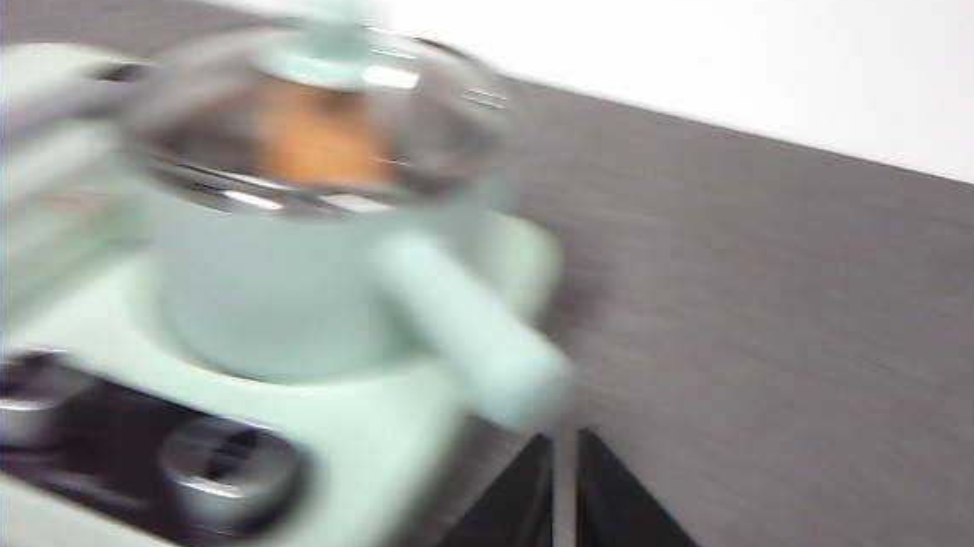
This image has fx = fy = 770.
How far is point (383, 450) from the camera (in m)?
0.287
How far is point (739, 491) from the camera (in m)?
0.364
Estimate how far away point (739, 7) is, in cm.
64.9
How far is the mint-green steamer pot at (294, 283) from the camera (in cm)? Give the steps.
Actual size ≈ 13.7 cm
Edge pixels: (159, 274), (504, 205)
Apparent size = √((504 − 159)² + (274 − 205)²) = 352 px
Distance from the camera = focal length × actual size ÷ apparent size = 770 × 13.7 ÷ 352 = 30.0 cm
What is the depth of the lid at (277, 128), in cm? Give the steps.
Actual size ≈ 14.7 cm
Edge pixels: (151, 170), (478, 62)
Apparent size = √((478 − 151)² + (170 − 62)²) = 344 px
Distance from the camera = focal length × actual size ÷ apparent size = 770 × 14.7 ÷ 344 = 32.9 cm
